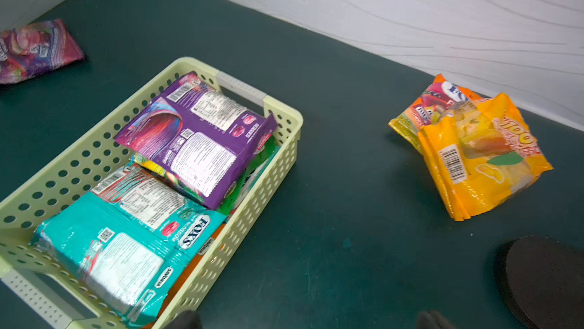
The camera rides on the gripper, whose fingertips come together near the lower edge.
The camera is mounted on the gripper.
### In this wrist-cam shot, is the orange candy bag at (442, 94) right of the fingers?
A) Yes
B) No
A

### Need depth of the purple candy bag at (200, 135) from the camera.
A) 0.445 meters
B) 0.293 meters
B

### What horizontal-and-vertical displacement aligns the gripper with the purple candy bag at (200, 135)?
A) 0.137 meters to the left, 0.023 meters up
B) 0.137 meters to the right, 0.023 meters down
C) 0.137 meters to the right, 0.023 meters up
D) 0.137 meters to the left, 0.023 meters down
A

